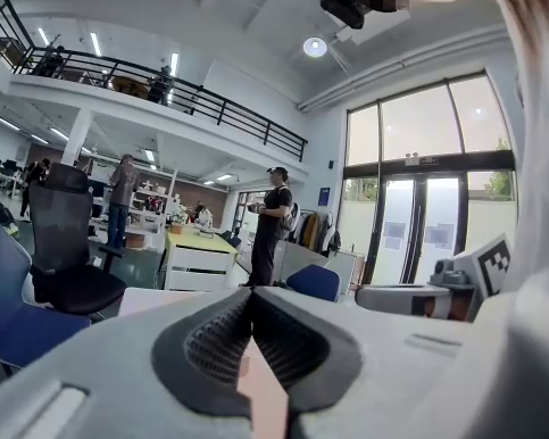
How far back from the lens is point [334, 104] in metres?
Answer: 4.28 metres
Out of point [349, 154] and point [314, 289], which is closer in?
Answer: point [314, 289]
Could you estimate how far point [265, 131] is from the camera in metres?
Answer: 4.16 metres
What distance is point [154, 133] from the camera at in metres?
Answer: 3.01 metres
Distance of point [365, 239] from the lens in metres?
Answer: 3.52 metres
